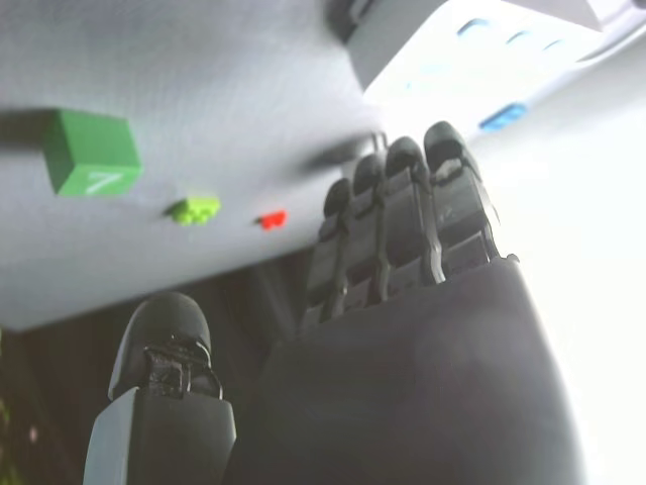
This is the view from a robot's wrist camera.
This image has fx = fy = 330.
From the viewpoint of this photo, point (190, 206) is 0.31 m away.
The depth of point (55, 70) is 0.13 m.
The camera is separated from point (7, 53) by 0.11 m.
